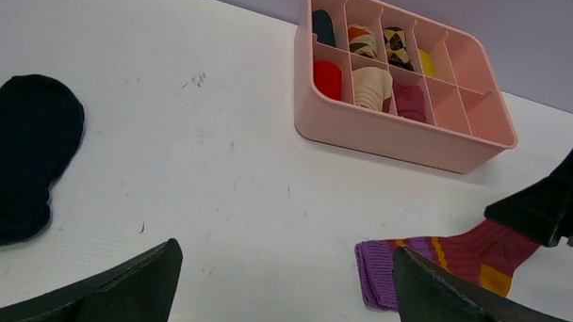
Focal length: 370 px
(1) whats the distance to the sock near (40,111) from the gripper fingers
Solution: 35.3 cm
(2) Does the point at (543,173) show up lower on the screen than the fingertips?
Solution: no
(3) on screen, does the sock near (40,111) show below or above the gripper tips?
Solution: above
